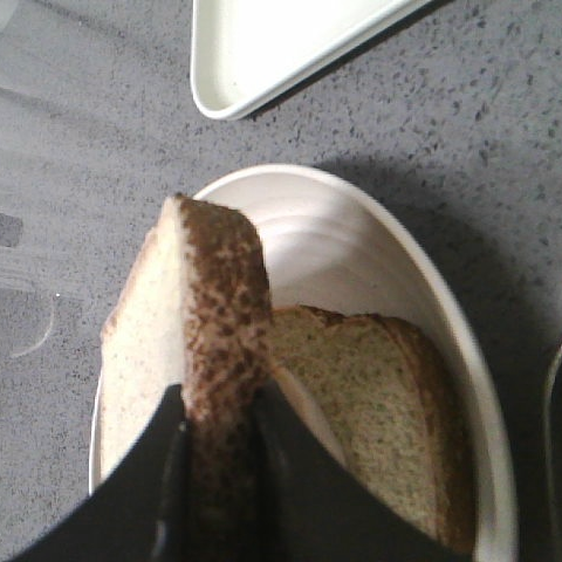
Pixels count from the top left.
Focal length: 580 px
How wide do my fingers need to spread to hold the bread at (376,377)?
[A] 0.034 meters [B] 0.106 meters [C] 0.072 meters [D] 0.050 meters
[A]
